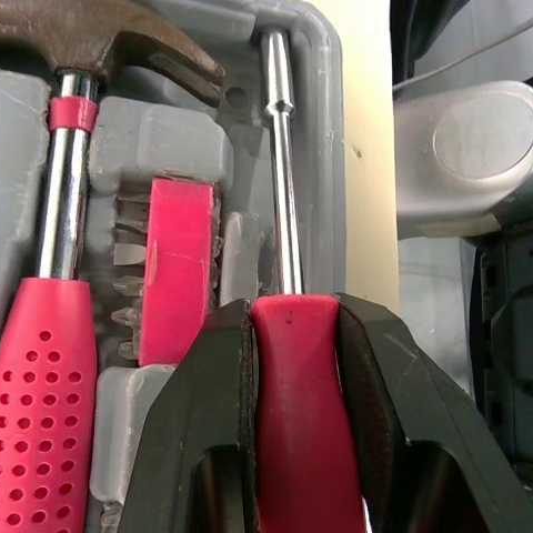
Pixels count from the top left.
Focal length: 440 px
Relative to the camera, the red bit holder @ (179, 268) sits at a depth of 10.9 centimeters.
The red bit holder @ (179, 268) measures 1.6 centimeters across.
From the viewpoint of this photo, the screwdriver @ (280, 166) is 11.7 centimeters away.
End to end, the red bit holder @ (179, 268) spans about 4.6 centimeters.
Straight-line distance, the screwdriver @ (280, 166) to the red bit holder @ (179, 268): 3.8 centimeters.
